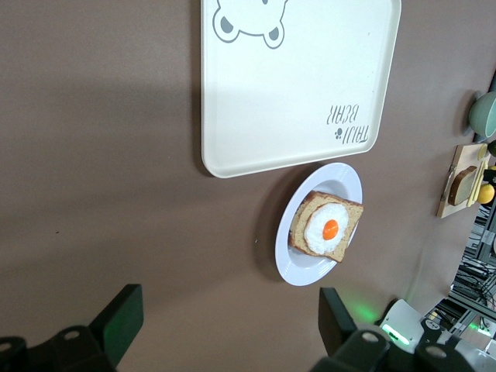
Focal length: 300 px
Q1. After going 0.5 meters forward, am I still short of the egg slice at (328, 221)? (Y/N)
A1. N.

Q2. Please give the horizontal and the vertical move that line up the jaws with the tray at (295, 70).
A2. Right: 0.071 meters, up: 0.202 meters.

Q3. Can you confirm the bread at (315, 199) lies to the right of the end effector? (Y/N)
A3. Y.

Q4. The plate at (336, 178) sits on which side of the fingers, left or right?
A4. Right.

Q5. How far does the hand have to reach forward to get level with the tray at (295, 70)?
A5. Approx. 0.260 meters.

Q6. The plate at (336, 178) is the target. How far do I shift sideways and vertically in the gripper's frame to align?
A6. Right: 0.152 meters, up: 0.051 meters.

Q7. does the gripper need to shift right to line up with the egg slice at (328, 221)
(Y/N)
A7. Y.

